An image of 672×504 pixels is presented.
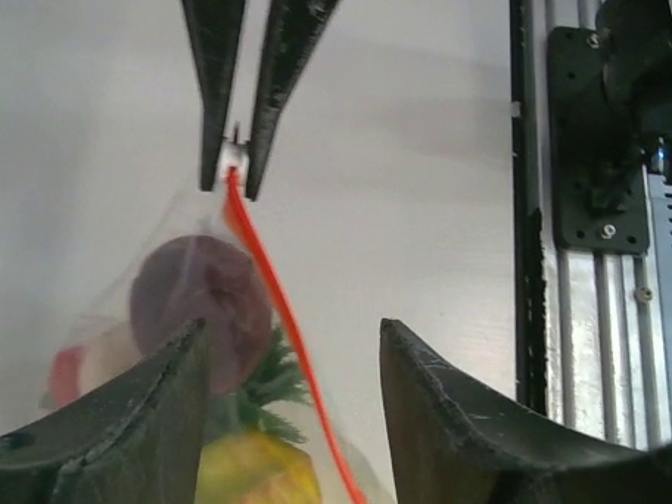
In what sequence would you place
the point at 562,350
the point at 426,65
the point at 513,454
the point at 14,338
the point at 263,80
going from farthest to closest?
the point at 426,65
the point at 562,350
the point at 14,338
the point at 263,80
the point at 513,454

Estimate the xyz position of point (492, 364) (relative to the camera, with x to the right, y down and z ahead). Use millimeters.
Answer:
(111, 81, 415)

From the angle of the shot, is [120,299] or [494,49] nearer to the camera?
[120,299]

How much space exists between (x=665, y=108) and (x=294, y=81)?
0.29 meters

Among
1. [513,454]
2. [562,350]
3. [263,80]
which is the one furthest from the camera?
[562,350]

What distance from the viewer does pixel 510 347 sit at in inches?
16.57

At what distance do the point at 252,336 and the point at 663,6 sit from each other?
1.015 feet

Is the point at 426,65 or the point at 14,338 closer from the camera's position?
the point at 14,338

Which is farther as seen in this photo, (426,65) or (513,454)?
(426,65)

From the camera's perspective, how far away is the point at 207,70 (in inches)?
6.57

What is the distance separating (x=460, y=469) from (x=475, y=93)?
451 millimetres

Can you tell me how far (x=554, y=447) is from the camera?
7.1 centimetres

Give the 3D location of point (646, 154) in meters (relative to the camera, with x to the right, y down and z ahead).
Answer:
(0.237, -0.075, 0.452)

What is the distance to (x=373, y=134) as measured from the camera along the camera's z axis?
0.46 m

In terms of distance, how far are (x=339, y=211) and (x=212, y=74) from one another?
0.27 meters

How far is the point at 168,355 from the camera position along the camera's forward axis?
114 mm

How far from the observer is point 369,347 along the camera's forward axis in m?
0.41

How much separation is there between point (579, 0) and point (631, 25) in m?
0.19

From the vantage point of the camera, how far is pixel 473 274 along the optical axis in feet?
1.43

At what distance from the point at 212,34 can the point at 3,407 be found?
32.6 centimetres

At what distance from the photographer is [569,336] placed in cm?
42.6

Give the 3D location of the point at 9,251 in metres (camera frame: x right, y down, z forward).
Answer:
(-0.237, -0.001, 0.401)

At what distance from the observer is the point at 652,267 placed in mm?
448
